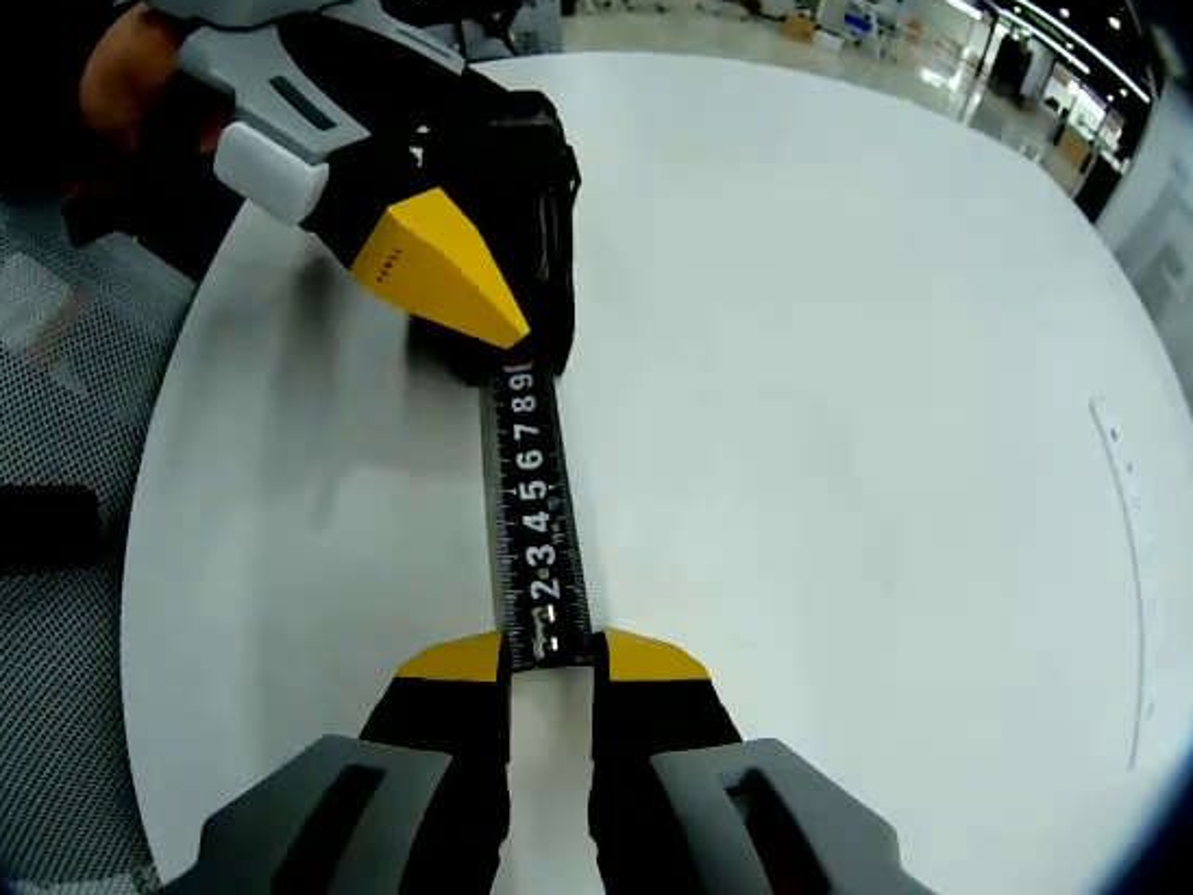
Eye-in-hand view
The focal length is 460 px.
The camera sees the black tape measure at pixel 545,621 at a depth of 10.9cm.
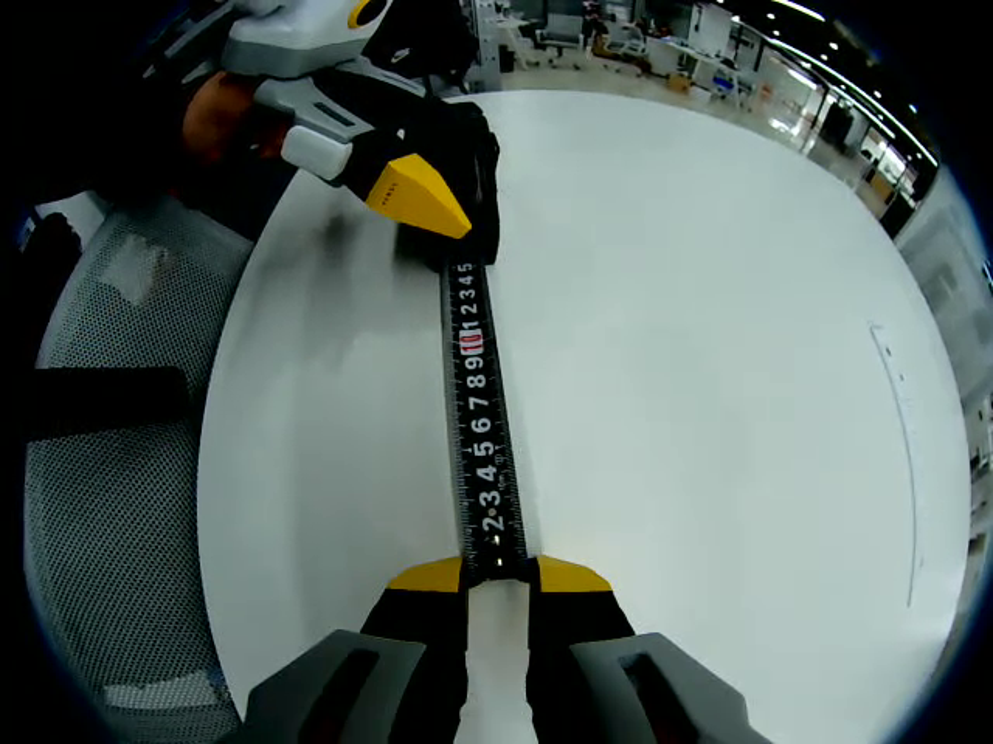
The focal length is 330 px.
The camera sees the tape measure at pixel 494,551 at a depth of 10.7cm.
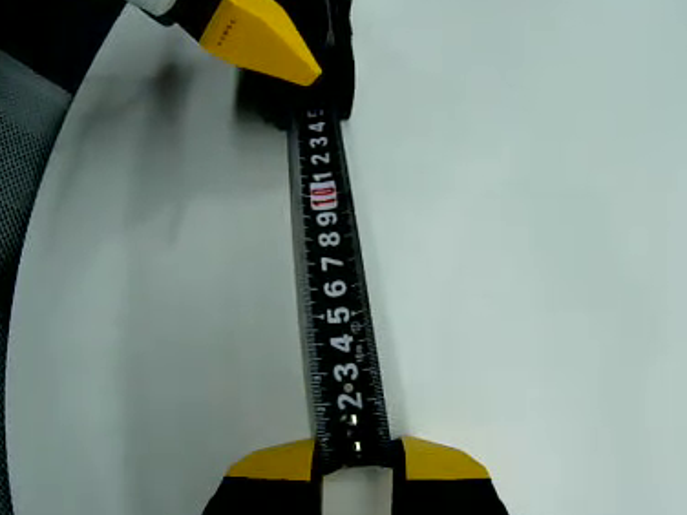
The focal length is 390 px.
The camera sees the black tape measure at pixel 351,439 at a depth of 10.6cm.
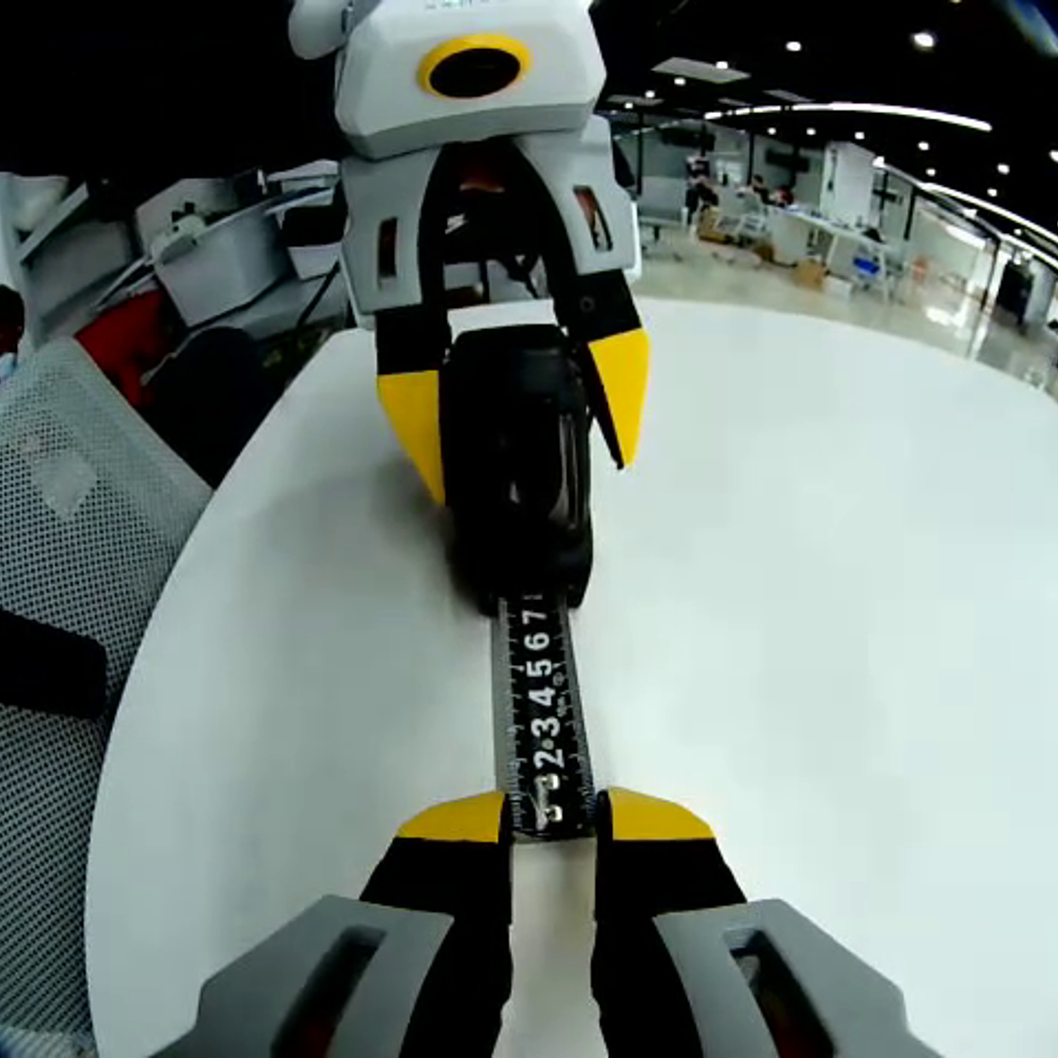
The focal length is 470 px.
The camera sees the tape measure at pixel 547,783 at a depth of 11.7cm.
